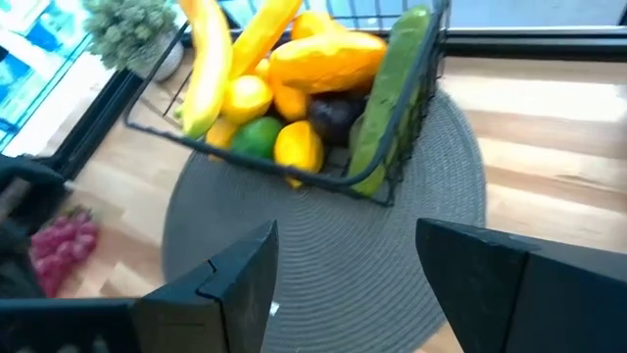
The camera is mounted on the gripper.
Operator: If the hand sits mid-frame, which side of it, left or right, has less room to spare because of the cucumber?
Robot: right
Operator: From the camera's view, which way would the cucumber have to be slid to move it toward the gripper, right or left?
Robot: left
